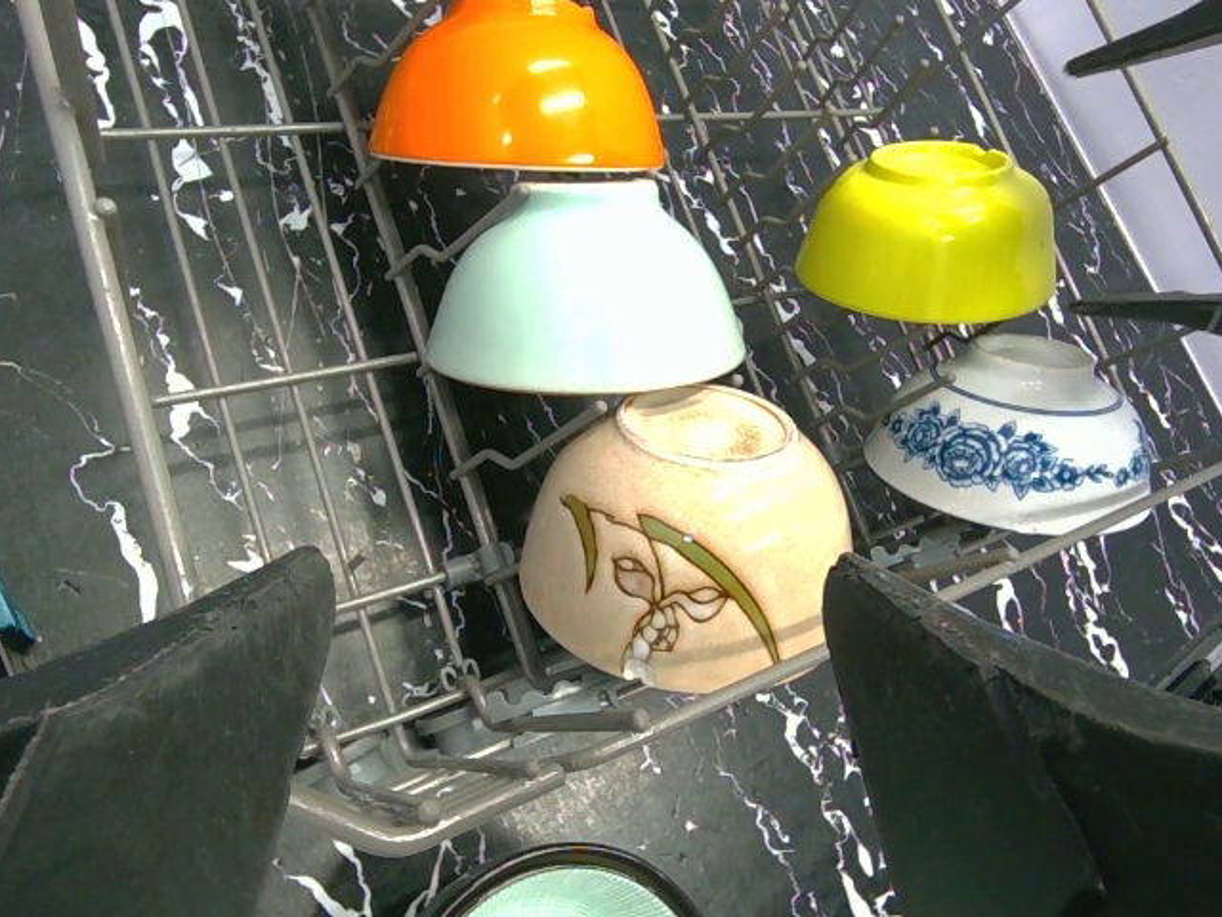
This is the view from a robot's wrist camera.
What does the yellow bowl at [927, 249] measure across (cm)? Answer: 10.1 cm
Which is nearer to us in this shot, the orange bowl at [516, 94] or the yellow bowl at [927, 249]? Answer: The orange bowl
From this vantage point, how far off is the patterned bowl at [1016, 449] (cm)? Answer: 31.8 cm
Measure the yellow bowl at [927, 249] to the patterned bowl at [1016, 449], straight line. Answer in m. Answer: 0.087 m
